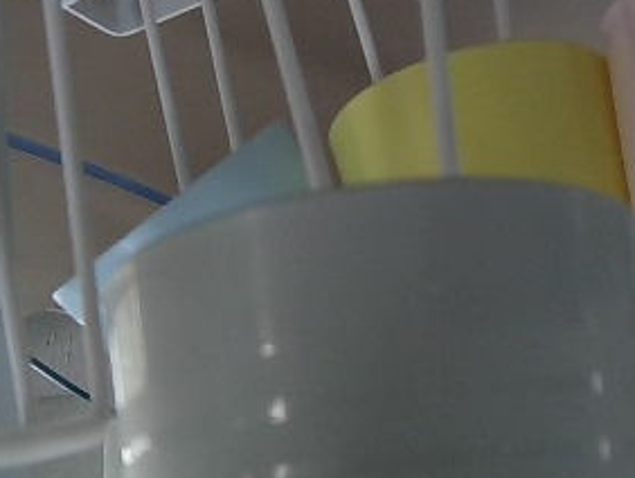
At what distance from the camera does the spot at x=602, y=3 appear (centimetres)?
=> 38.9 centimetres
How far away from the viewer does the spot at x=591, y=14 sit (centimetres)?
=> 39.6 centimetres
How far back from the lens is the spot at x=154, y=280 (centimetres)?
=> 12.0 centimetres
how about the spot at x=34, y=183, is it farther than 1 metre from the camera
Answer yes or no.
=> no
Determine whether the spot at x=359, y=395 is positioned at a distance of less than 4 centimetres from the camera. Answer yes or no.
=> no
